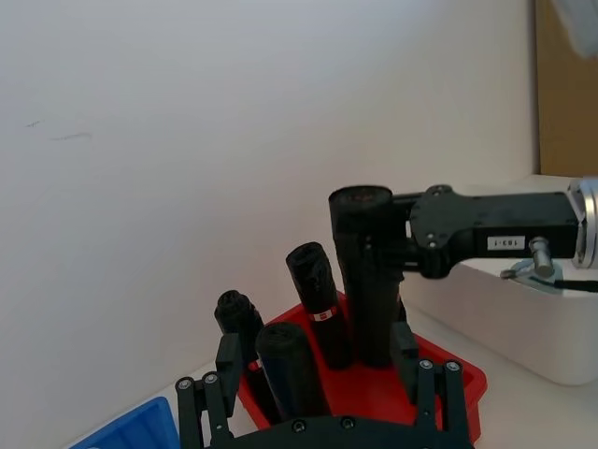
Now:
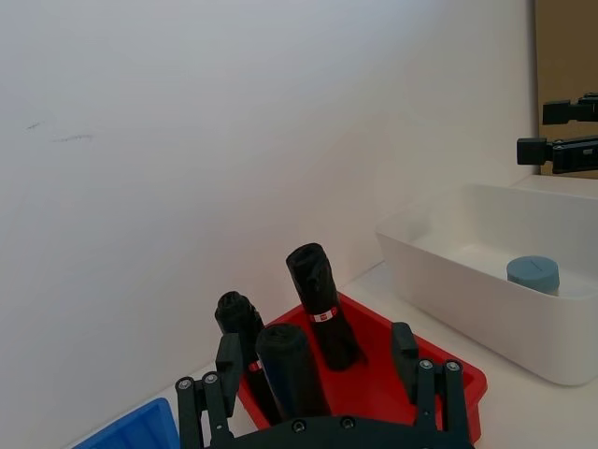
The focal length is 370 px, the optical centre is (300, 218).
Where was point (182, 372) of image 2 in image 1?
[182, 372]
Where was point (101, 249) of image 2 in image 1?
[100, 248]
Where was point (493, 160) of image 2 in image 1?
[494, 159]
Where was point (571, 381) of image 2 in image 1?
[572, 380]
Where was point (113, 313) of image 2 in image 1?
[112, 312]
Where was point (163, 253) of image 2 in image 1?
[162, 251]
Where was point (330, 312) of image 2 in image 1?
[330, 312]
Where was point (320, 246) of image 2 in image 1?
[319, 245]
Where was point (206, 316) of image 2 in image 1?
[207, 315]
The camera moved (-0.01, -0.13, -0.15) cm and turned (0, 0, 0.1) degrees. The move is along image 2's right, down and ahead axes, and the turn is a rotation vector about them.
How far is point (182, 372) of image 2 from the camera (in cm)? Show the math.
In image 1: (182, 372)
Lens distortion: small
With the camera's turn undone = (182, 372) rotated by (0, 0, -0.1) degrees = (182, 372)
Parallax in x = 182 - 182 = 0 px, too small to triangulate
Depth by eye ≈ 53.1 cm
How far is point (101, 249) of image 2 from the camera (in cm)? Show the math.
In image 1: (100, 248)
Lens distortion: small
With the camera's turn undone = (100, 248) rotated by (0, 0, -0.1) degrees = (100, 248)
Parallax in x = 100 - 101 = -1 px, too small to triangulate
Depth by eye ≈ 44.9 cm
